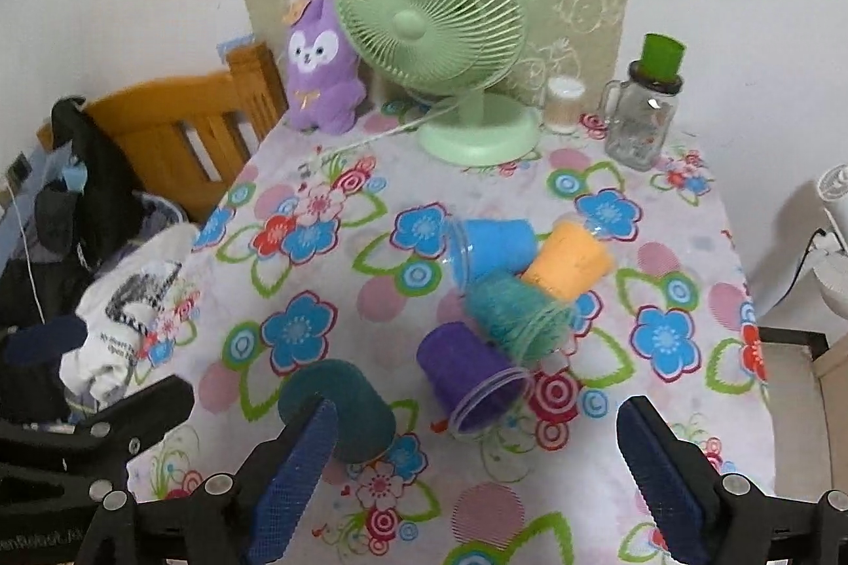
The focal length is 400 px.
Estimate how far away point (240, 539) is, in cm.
6.1
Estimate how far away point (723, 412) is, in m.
0.329
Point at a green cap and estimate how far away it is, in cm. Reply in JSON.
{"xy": [663, 53], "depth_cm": 37.9}
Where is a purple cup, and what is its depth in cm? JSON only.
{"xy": [473, 378], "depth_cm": 28.9}
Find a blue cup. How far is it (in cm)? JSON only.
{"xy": [480, 248], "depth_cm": 36.0}
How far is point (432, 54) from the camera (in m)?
0.353
